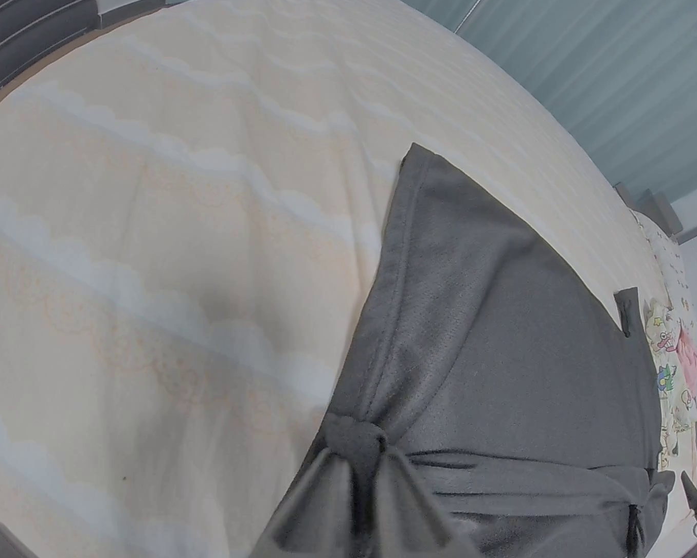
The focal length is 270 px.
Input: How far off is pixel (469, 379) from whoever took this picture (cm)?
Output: 13.2
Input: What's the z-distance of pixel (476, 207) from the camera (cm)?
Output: 19.7
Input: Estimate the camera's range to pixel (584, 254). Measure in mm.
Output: 287
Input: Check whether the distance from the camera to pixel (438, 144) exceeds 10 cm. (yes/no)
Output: Yes.
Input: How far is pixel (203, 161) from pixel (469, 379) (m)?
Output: 0.183
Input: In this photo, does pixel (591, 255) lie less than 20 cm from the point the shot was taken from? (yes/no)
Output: No.
